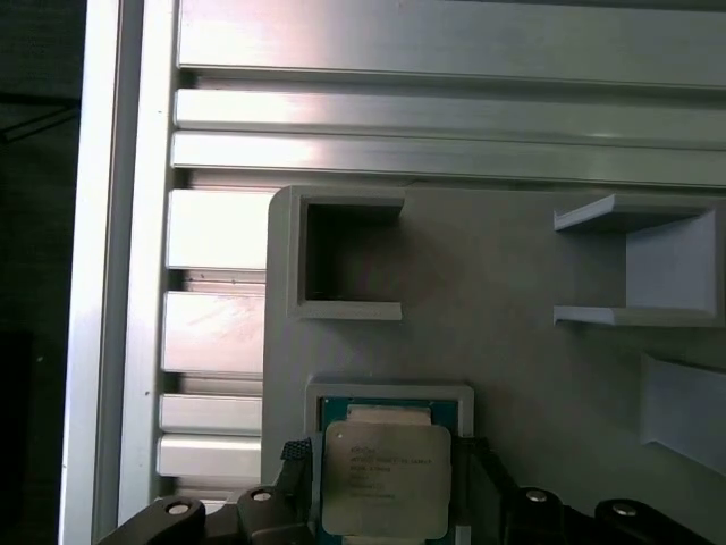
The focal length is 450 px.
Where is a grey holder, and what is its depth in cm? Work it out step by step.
Position in the image: (674, 241)
Endpoints: (639, 195), (639, 325)
Apparent span = 325 − 195 = 130 px
Physical span ≈ 3.8 cm
Depth = focal length × physical span ÷ apparent span = 450 × 3.8 ÷ 130 = 13.2 cm
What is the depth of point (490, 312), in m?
0.167
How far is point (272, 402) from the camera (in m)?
0.165
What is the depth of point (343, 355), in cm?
16.6
